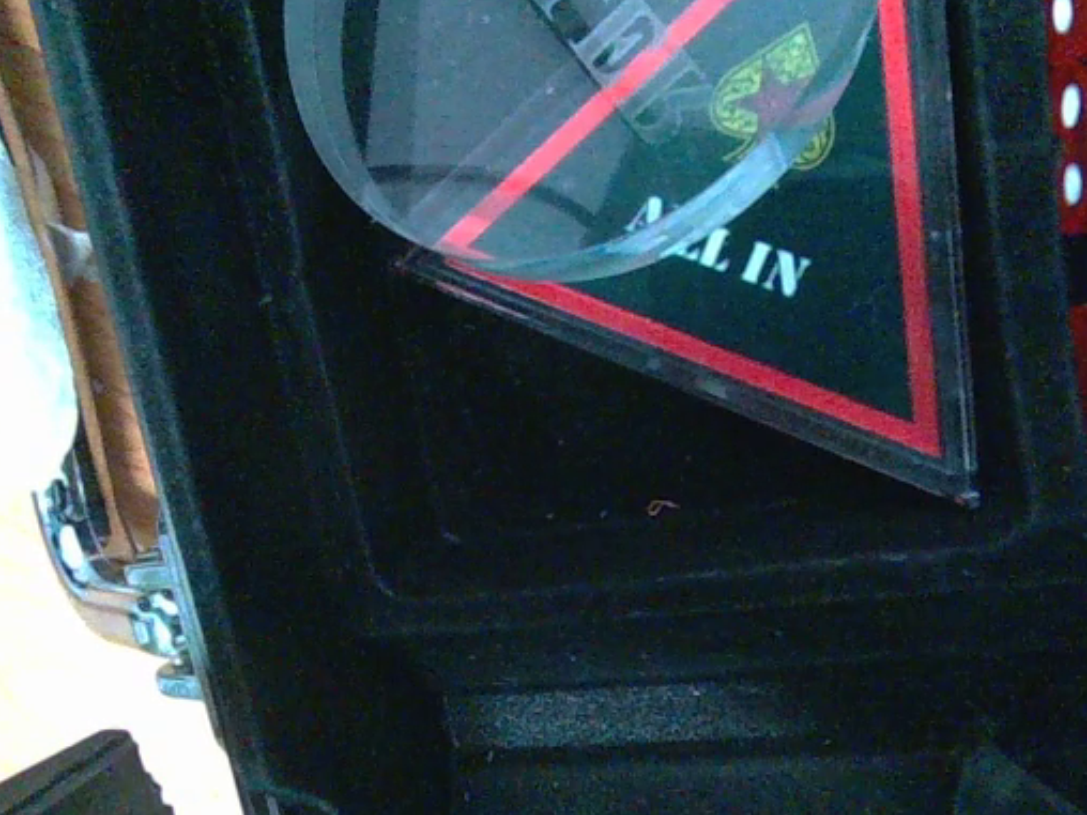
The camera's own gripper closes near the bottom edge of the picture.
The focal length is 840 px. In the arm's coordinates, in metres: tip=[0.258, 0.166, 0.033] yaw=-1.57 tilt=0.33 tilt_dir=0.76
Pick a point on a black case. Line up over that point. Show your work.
Black case: at (559, 743)
Spot straight below the gripper: (586, 705)
Error right in the image ≈ -0.004 m
Error up in the image ≈ -0.006 m
Image right, in the arm's axes = (cos(yaw), sin(yaw)) = (cos(-1.57), sin(-1.57)) = (0.001, -1.000)
Image up, in the arm's axes = (-sin(yaw), cos(yaw)) = (1.000, 0.001)
Move = error right * image right + error up * image up = -0.004 * (0.001, -1.000) + (-0.006) * (1.000, 0.001) = (-0.006, 0.004) m
Target = tip + move = (0.258, 0.166) + (-0.006, 0.004) = (0.252, 0.170) m
Distance to move = sqrt((-0.006)^2 + 0.004^2) = 0.007 m
Lined up already (within 0.02 m)? 0.007 < 0.02, so yes
